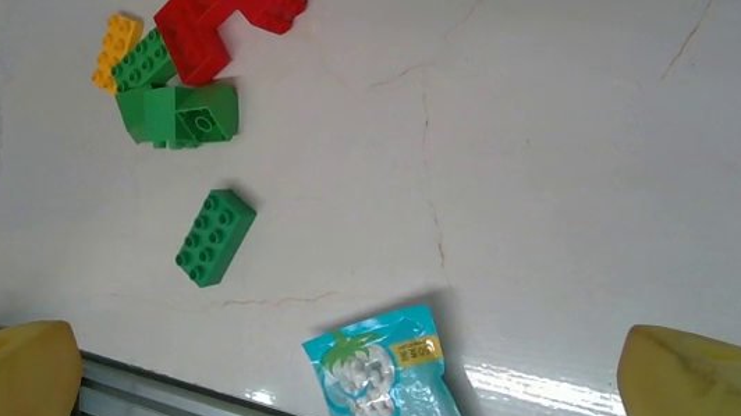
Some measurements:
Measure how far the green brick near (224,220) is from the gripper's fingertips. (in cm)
29.1cm
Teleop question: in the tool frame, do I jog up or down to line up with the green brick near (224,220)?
down
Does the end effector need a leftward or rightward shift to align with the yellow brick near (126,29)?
left
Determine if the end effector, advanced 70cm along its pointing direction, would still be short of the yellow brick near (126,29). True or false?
false
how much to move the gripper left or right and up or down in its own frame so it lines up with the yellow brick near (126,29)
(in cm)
left: 18.0cm / down: 3.6cm
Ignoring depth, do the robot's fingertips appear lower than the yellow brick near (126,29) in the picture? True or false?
true
